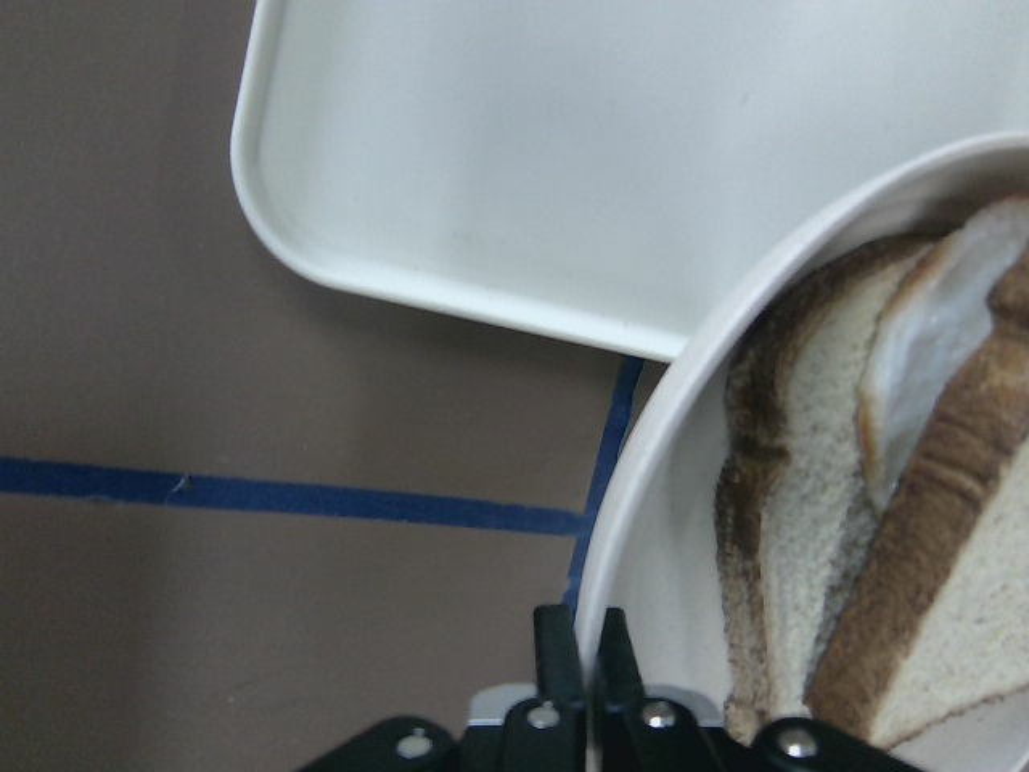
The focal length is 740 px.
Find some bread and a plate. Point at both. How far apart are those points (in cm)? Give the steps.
Bread: pixel (791, 475), depth ≈ 16.0 cm
Plate: pixel (651, 566), depth ≈ 17.1 cm
Difference across the image ≈ 3.6 cm
Depth difference = 17.1 - 16.0 = 1.1 cm
Straight-line distance = √(difference across the image² + depth difference²) = √(3.6² + 1.1²) = 3.8 cm
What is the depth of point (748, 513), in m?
0.166
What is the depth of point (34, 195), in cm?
19.2
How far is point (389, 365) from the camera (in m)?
0.236
